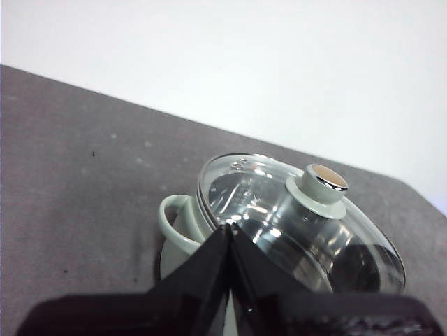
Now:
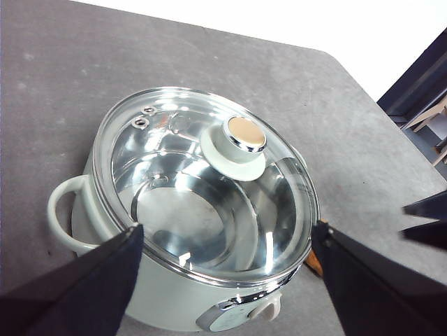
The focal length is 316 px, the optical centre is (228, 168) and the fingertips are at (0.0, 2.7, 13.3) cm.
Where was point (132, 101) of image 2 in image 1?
[224, 159]
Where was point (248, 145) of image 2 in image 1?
[331, 184]
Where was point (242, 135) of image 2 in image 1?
[326, 177]
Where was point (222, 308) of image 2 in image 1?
out of view
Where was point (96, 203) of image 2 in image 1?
[196, 216]
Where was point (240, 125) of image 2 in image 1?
[324, 170]
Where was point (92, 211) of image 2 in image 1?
[192, 222]
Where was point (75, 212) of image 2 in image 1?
[165, 246]
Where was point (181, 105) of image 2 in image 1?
[266, 172]
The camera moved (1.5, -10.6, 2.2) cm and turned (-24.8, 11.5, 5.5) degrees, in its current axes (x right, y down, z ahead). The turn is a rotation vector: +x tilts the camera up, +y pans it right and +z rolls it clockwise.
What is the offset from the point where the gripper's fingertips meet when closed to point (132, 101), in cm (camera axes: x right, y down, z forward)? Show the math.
Same point in image 1: (224, 159)
Lens distortion: small
Corrected for the turn = (224, 159) rotated by (24.8, -11.5, -5.5) degrees = (146, 12)
Parallax in y = 12 - 101 = -89 px
Pixels from centre = 12 - 168 = -156 px
Depth = (focal length * move down - pixels from centre * move ahead) / parallax = (316 * (-10.6) - (-156) * 2.2) / (-89) = (-3349.6 - (-343.2)) / (-89) = -3006.4 / (-89) = 33.8 cm
Right of the camera = (x - centre x) * depth / focal length = (132 - 228) * 33.8 / 316 = -10.3 cm
Down from the camera = (y - centre y) * depth / focal length = (101 - 168) * 33.8 / 316 = -7.2 cm
Offset = (right, down, depth) - fingertips = (-10.3, -7.2, 33.8) - (0.0, 2.7, 13.3) = (-10.3, -9.9, 20.5) cm
Between the fingers? no
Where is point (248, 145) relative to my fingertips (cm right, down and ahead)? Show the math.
Same point in image 1: (331, 184)
Lens distortion: small
Corrected for the turn = (331, 184) rotated by (24.8, -11.5, -5.5) degrees = (263, 36)
Parallax in y = 36 - 145 = -109 px
Pixels from centre = 36 - 168 = -132 px
Depth = (focal length * move down - pixels from centre * move ahead) / parallax = (316 * (-10.6) - (-132) * 2.2) / (-109) = (-3349.6 - (-290.4)) / (-109) = -3059.2 / (-109) = 28.1 cm
Right of the camera = (x - centre x) * depth / focal length = (248 - 228) * 28.1 / 316 = 1.8 cm
Down from the camera = (y - centre y) * depth / focal length = (145 - 168) * 28.1 / 316 = -2.0 cm
Offset = (right, down, depth) - fingertips = (1.8, -2.0, 28.1) - (0.0, 2.7, 13.3) = (1.8, -4.7, 14.8) cm
Between the fingers? no
